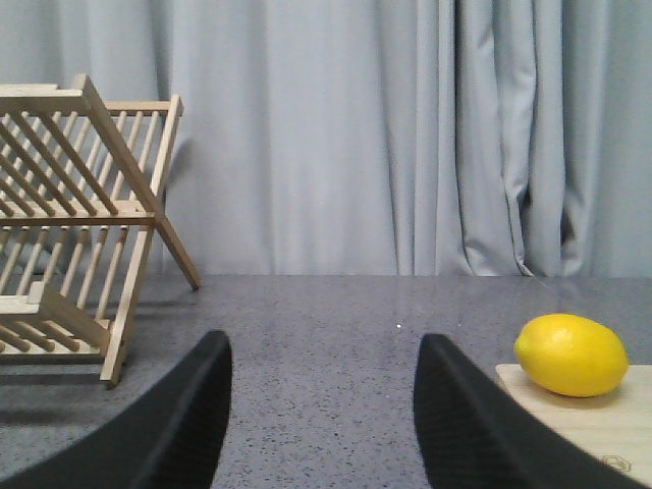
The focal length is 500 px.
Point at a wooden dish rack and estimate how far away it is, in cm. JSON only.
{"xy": [53, 209], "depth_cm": 55.4}
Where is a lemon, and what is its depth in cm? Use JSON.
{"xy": [566, 351], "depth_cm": 38.4}
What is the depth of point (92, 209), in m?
0.54
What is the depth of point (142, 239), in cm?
55.6
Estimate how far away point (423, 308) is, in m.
0.66
